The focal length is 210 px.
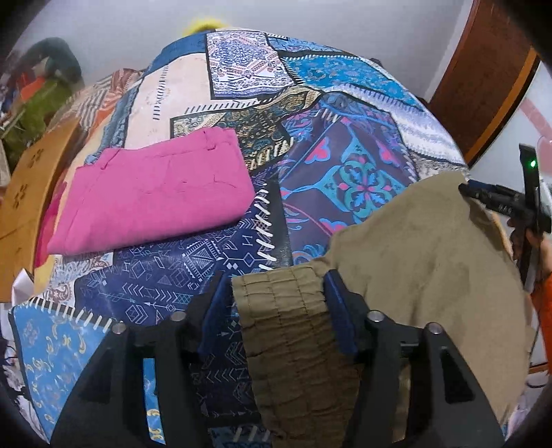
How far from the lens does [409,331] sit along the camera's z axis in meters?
0.066

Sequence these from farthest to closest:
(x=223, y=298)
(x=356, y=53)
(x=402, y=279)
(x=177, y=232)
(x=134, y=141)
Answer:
1. (x=356, y=53)
2. (x=134, y=141)
3. (x=177, y=232)
4. (x=402, y=279)
5. (x=223, y=298)

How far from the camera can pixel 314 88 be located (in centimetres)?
25.8

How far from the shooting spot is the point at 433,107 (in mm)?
1496

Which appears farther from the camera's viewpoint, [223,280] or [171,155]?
[171,155]

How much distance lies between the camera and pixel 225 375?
101 millimetres

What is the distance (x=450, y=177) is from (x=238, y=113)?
1.195ft

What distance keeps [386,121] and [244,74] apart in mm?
288

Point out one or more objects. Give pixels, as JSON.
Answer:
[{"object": "olive pants", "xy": [424, 276]}]

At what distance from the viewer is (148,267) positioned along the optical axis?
141 millimetres

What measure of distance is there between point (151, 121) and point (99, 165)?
13.2 cm

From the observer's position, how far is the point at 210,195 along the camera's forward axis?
0.197m

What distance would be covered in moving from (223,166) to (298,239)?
119mm

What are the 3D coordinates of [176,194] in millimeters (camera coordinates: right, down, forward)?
(-99, -27, 193)

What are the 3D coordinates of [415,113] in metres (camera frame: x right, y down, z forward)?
(0.264, -0.208, 0.300)

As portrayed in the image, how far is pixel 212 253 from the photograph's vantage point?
0.159 m

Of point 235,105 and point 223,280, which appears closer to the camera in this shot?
point 223,280

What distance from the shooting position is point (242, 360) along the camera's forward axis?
4.19 inches
